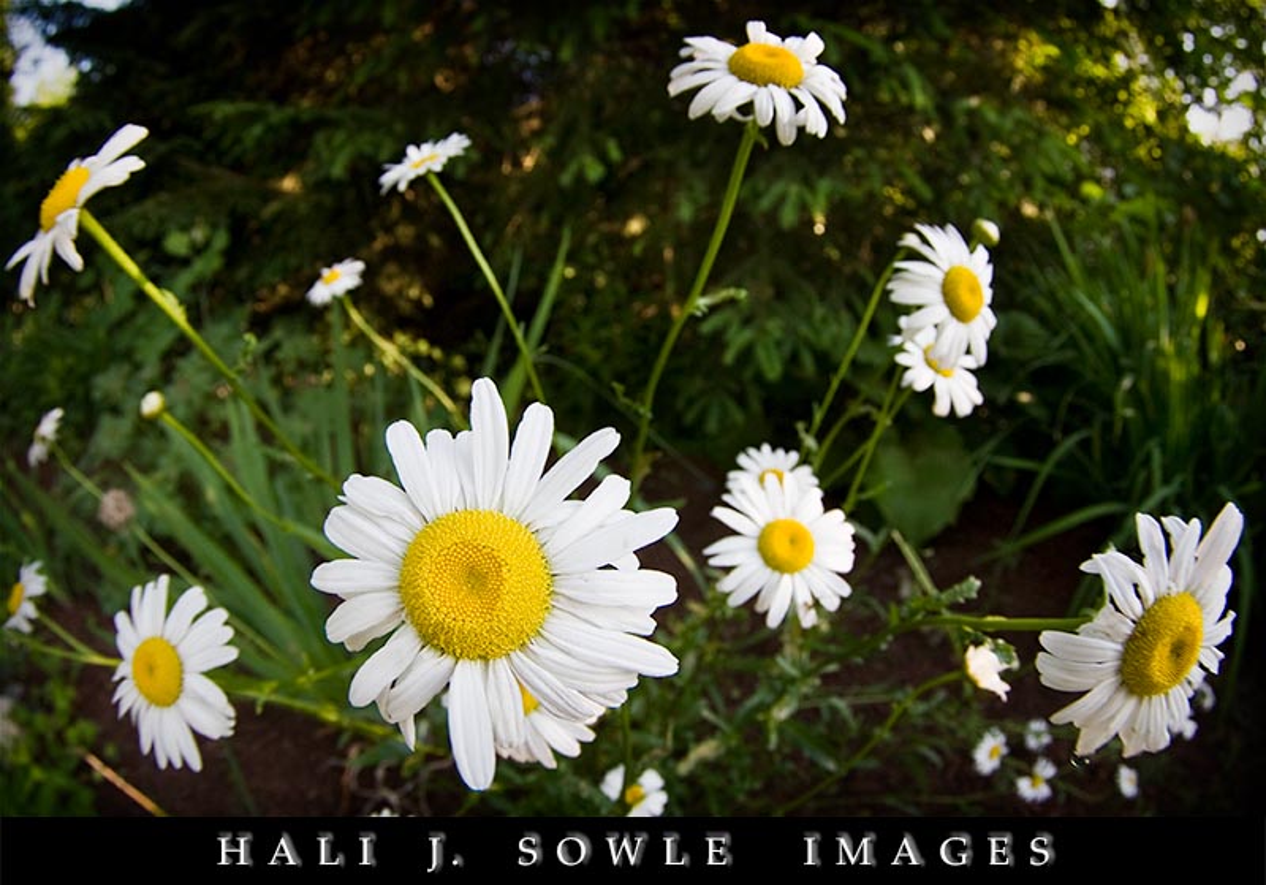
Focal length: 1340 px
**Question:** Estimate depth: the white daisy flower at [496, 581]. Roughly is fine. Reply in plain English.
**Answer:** 20 centimeters.

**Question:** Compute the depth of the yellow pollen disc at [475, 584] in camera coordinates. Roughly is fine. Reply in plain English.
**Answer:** Approximately 20 centimeters.

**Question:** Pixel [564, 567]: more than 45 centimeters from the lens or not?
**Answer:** nope

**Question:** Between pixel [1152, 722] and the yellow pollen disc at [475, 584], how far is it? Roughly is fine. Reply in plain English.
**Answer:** Estimated: 12 centimeters.

